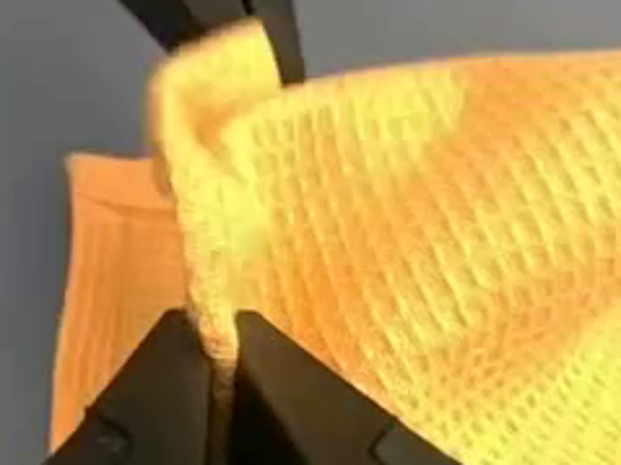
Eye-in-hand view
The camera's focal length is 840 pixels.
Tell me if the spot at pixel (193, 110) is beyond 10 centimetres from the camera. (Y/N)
Y.
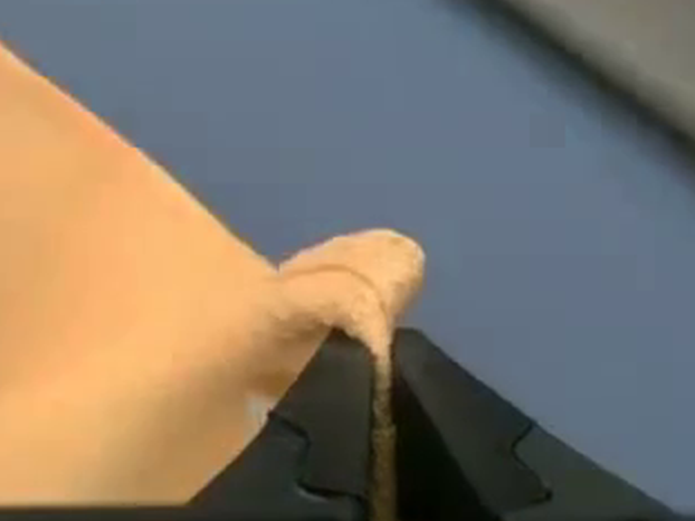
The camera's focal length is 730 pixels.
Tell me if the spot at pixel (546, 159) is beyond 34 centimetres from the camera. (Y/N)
Y.
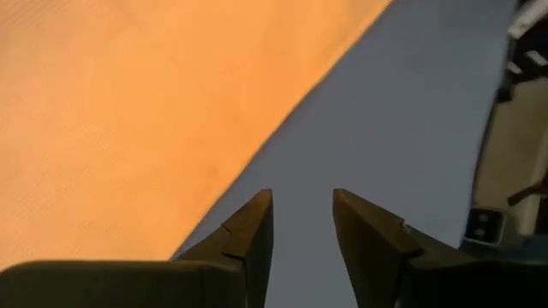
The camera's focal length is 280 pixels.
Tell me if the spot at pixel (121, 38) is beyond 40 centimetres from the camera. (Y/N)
N.
